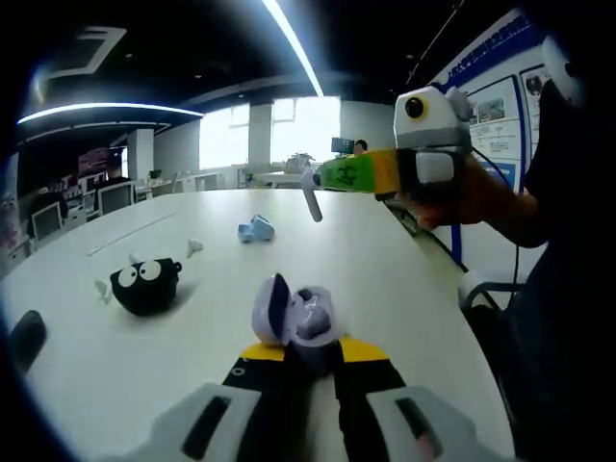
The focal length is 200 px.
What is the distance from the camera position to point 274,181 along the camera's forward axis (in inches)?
86.80

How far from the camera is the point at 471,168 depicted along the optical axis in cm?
13.9

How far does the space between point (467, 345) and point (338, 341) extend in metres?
0.11

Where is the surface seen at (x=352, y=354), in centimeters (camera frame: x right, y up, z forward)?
(1.8, -5.1, 8.2)

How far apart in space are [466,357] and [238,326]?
0.17 metres

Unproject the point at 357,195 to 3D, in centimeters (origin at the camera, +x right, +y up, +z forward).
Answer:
(16.1, 17.4, 71.2)

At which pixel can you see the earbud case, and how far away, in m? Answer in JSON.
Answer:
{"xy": [296, 316], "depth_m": 0.099}

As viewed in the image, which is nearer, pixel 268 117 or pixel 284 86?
pixel 284 86

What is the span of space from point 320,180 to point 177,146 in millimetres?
6616

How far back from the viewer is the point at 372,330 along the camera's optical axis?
134 millimetres

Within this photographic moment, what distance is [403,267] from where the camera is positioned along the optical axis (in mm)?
222

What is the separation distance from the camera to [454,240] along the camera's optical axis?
186.3 centimetres

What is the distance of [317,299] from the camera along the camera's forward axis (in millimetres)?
108

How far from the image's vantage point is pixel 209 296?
6.35 inches

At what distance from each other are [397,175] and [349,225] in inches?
10.21

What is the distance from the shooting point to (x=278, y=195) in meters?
0.67

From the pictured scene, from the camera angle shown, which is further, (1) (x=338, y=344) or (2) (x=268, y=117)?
(2) (x=268, y=117)

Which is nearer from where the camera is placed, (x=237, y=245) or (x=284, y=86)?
(x=237, y=245)
